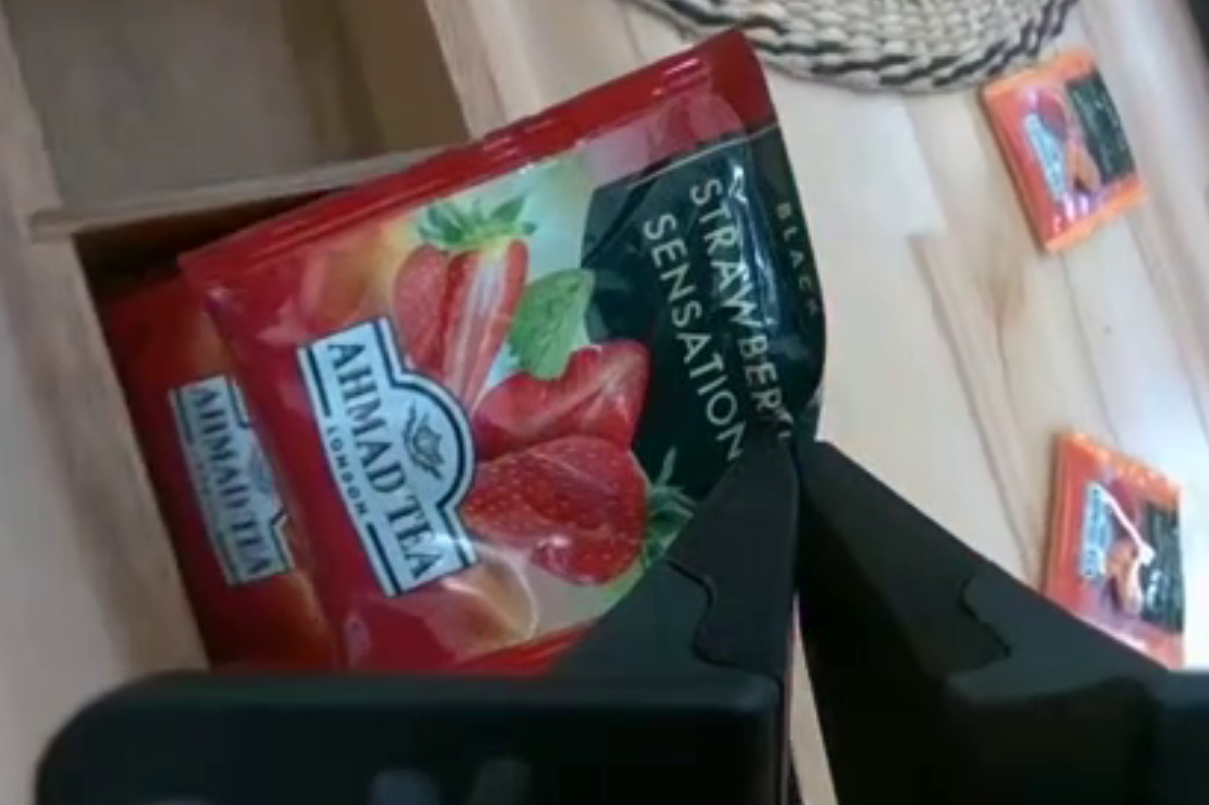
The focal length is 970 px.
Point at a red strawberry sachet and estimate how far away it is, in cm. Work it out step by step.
Position in the image: (523, 328)
Opposite edges: (290, 489), (814, 275)
Span in pixels = sqrt((814 - 290)**2 + (489 - 275)**2) = 566 px
Real span ~ 6.7 cm
Depth = focal length * real span / span in pixels = 970 * 6.7 / 566 = 11.5 cm
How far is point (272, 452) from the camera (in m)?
0.11
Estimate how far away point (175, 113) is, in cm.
18.0
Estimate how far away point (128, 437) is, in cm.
13.1
